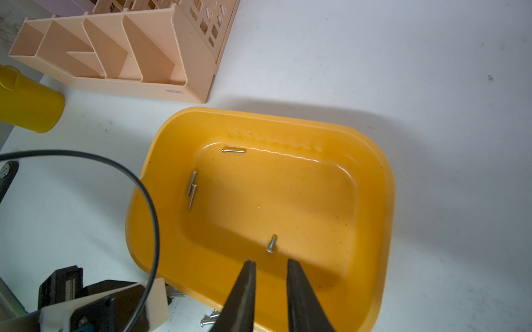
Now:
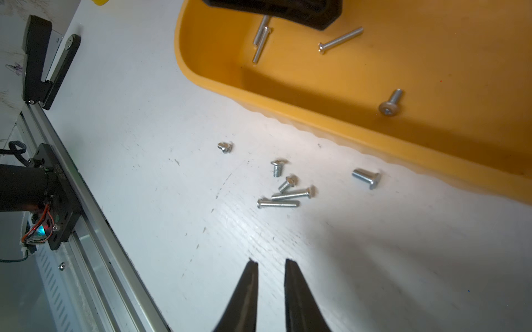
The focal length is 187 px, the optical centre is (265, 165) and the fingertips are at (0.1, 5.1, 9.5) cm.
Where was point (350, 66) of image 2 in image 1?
[249, 217]
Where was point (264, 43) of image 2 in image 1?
[194, 195]
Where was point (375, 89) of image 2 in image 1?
[263, 233]
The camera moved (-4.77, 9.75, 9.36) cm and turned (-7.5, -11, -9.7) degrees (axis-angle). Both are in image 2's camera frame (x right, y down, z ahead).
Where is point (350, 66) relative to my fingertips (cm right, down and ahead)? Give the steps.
Match in image 1: (249, 217)
Lens distortion: small, but non-square pixels can throw off triangulation
Estimated depth ≈ 14.0 cm
Right of the camera ≈ 6.4 cm
Down from the camera ≈ -6.9 cm
From the fingertips = (right, down, depth) − fingertips = (6.4, -6.9, 14.0) − (0.1, 5.1, 9.5) = (6.3, -12.0, 4.5) cm
Would closing now pinch that exact spot? no
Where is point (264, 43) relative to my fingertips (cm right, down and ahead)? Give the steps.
Match in image 1: (194, 195)
Lens distortion: small, but non-square pixels can throw off triangulation
Estimated depth ≈ 17.4 cm
Right of the camera ≈ -0.2 cm
Down from the camera ≈ -10.6 cm
From the fingertips = (right, down, depth) − fingertips = (-0.2, -10.6, 17.4) − (0.1, 5.1, 9.5) = (-0.3, -15.7, 7.9) cm
Would closing now pinch that exact spot? no
